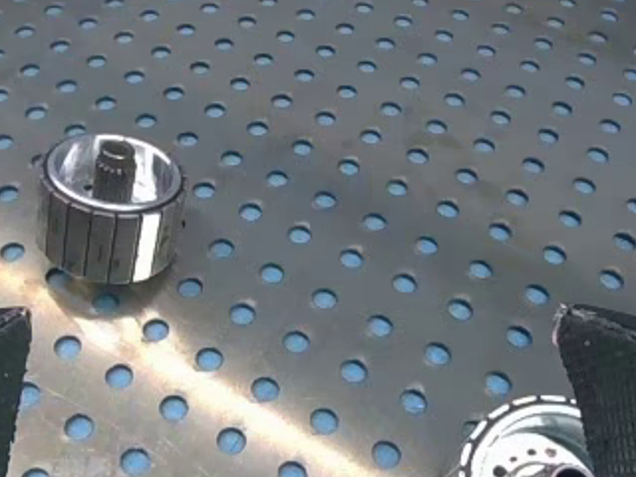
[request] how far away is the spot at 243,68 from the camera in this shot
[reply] 0.270 m.
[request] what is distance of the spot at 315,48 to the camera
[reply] 0.283 m.
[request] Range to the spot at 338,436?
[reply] 0.188 m.
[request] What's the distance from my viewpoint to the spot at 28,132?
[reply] 0.237 m.
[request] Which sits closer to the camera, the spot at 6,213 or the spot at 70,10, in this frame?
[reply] The spot at 6,213.
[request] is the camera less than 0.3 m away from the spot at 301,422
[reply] Yes.
